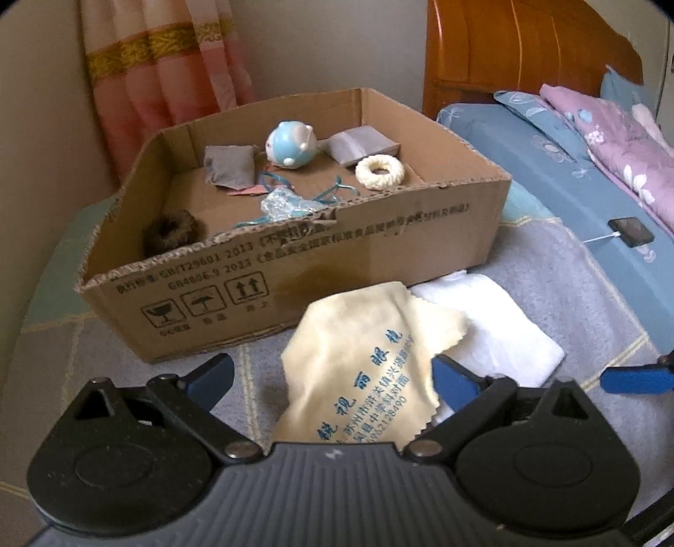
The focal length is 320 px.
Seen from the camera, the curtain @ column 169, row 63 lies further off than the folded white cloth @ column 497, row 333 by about 0.253 m.
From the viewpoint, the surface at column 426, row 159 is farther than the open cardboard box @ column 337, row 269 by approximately 0.083 m.
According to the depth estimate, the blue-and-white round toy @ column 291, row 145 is 0.267 m from the camera.
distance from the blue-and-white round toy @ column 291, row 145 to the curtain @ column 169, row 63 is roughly 0.427 m
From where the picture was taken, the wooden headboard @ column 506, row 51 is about 0.747 m away.
